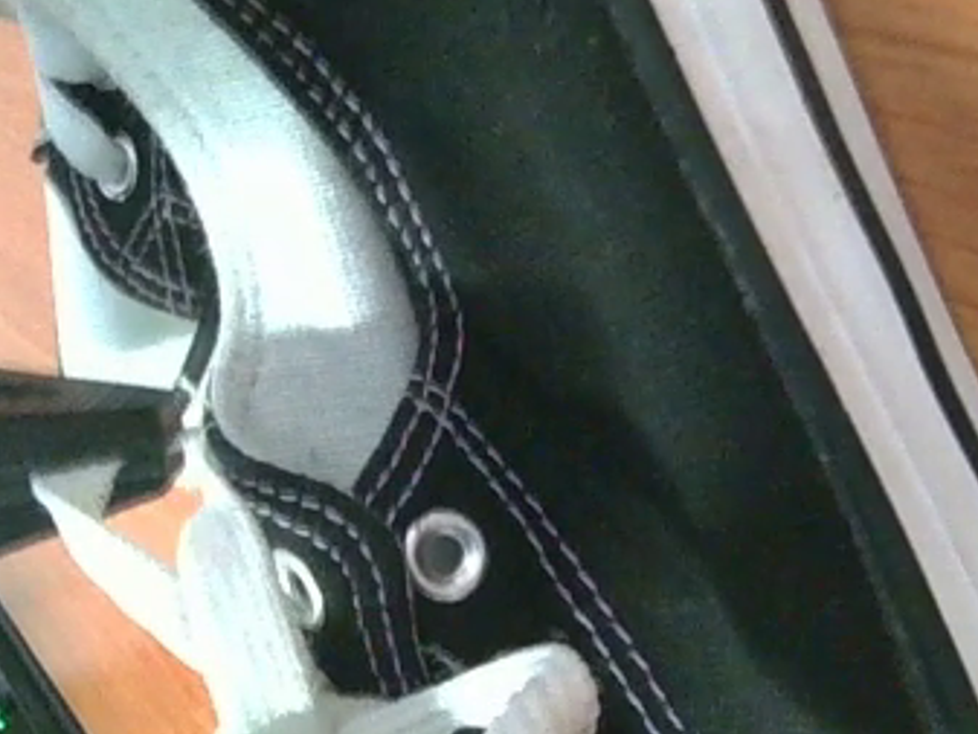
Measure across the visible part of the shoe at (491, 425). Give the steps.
Actual size ≈ 7.3 cm
Edges: (262, 534), (910, 228)
Apparent size = √((910 − 262)² + (534 − 228)²) = 717 px
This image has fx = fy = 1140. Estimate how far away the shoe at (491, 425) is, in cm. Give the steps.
Depth = focal length × actual size ÷ apparent size = 1140 × 7.3 ÷ 717 = 11.6 cm
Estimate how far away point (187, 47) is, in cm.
12.5
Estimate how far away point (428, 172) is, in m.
0.12
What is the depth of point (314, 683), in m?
0.11
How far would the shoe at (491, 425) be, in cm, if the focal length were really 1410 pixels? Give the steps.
Depth = focal length × actual size ÷ apparent size = 1410 × 7.3 ÷ 717 = 14.4 cm
